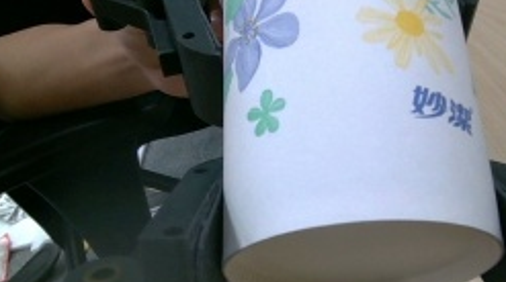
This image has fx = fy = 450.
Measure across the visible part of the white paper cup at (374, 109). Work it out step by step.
Physical size: about 4.4 cm
Opposite edges: (227, 112), (478, 107)
Size in the image = sqrt((478 - 227)^2 + (112 - 107)^2) = 251 px
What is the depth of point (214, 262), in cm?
7.4
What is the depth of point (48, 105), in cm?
35.6
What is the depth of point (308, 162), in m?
0.066
